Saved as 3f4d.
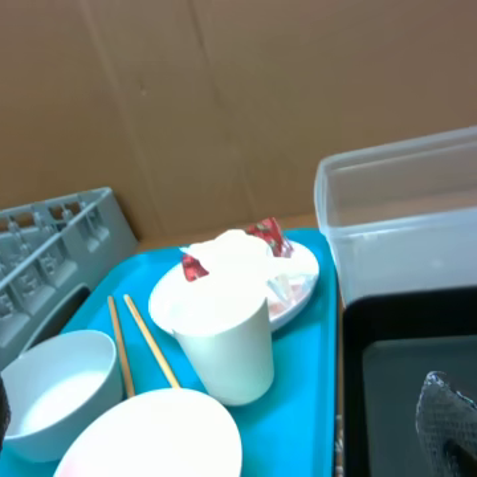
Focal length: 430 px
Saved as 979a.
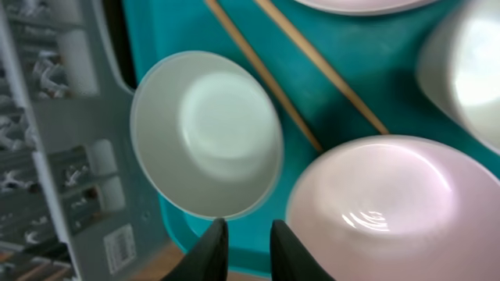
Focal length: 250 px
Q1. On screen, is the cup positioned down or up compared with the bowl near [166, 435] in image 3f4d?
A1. Up

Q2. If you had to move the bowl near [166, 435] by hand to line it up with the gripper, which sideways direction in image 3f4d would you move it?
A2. Right

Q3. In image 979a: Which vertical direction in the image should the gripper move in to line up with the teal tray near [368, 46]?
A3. Up

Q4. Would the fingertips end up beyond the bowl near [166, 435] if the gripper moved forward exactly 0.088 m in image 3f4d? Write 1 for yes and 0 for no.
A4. 0

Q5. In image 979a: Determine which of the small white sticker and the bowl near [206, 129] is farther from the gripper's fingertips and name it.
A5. The small white sticker

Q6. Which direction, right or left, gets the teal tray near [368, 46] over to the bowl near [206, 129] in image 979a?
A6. Left

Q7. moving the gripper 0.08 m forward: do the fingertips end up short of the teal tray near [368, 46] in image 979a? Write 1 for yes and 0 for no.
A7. 1

